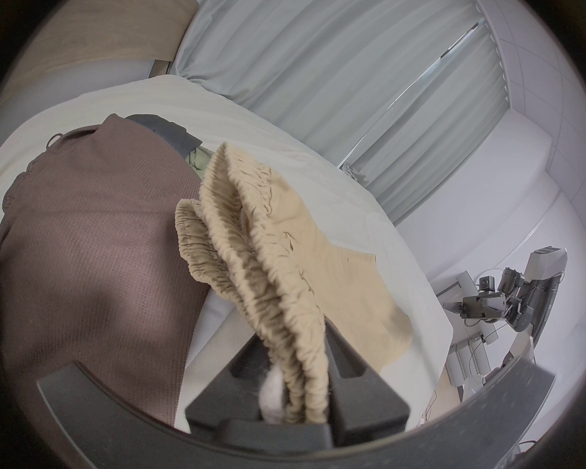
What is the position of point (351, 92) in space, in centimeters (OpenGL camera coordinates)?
(40.2, 97.8, -84.8)

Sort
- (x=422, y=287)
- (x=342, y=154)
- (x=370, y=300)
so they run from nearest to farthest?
(x=370, y=300)
(x=422, y=287)
(x=342, y=154)

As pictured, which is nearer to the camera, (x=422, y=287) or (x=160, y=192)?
(x=160, y=192)

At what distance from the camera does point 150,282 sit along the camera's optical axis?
9.4 cm

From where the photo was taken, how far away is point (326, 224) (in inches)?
16.31

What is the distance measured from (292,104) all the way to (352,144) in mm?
578

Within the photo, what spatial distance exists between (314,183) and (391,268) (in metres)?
0.413

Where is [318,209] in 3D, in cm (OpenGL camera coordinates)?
(7.0, 7.0, -44.3)

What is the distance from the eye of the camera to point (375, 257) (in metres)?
0.448

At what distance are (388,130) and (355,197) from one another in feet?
2.688

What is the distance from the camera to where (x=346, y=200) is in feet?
2.313

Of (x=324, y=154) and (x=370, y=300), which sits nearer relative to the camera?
(x=370, y=300)

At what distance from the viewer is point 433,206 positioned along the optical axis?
1635mm

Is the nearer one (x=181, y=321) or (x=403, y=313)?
(x=181, y=321)

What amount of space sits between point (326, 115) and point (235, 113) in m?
0.682

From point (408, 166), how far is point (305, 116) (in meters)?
1.186

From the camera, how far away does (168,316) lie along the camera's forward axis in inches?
3.72

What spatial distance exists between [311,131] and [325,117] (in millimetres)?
141

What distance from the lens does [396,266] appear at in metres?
0.571

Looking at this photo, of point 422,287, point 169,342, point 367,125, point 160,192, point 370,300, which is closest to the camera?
point 169,342

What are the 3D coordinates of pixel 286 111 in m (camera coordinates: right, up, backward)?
(-0.045, 0.834, -0.932)

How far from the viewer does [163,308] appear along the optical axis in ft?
0.310

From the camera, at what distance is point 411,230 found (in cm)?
182.7
